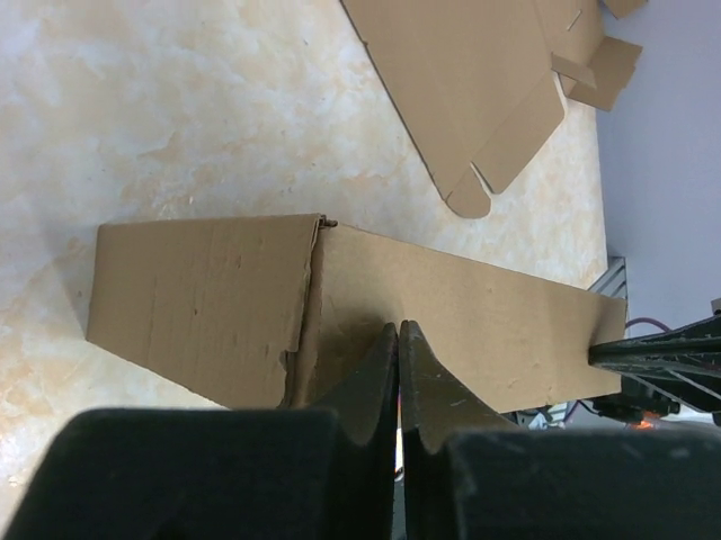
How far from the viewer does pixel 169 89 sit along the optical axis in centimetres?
28.3

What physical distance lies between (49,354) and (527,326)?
0.232 meters

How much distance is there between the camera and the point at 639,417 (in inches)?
20.00

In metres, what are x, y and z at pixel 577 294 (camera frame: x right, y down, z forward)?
(0.117, 0.013, 0.253)

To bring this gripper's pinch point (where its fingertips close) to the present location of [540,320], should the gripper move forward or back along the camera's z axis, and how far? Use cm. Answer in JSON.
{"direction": "forward", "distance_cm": 7.3}

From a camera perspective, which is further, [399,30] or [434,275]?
[399,30]

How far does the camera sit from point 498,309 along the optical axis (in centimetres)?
19.6

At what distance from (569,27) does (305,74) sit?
1.503 feet

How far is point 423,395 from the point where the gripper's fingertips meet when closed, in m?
0.060

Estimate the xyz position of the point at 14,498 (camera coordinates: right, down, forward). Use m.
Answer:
(-0.165, 0.110, 0.245)

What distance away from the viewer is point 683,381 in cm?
26.6

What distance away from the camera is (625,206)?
78.1 cm

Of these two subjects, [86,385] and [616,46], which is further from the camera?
[616,46]

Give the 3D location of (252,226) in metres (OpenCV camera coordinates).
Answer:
(-0.033, -0.014, 0.156)

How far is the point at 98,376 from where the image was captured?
10.52 inches

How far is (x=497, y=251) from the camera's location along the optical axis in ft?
1.742

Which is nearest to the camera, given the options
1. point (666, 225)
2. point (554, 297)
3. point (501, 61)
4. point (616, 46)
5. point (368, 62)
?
point (554, 297)

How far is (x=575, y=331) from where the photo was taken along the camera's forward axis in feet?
0.825

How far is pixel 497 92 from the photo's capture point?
501 mm

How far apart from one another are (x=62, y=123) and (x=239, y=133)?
0.314 feet

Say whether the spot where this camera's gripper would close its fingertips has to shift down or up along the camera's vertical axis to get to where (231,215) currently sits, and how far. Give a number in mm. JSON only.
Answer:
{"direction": "up", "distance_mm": 54}

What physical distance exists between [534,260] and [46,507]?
1.994 feet

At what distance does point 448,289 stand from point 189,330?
0.306 ft

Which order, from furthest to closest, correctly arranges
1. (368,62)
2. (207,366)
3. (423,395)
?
(368,62) > (207,366) > (423,395)

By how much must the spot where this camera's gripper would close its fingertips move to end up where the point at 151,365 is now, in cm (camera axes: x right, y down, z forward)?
(-9.4, 1.8, 5.0)

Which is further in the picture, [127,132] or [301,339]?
[127,132]

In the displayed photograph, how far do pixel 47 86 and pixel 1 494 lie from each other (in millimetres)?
195
